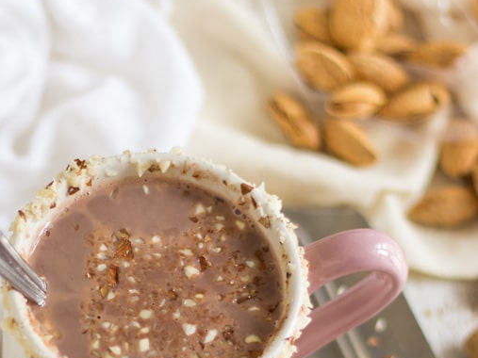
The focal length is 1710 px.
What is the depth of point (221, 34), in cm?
70.0
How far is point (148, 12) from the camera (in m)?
0.67
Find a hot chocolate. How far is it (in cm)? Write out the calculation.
Location: (156, 285)
Endpoints: (30, 258), (283, 312)
Span in the image = sqrt((283 - 30)^2 + (312 - 258)^2) = 259 px
Physical span ≈ 8.0 cm
Distance from the camera = focal length * physical span / span in the image = 1710 * 8.0 / 259 = 52.8 cm
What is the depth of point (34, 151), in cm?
64.5
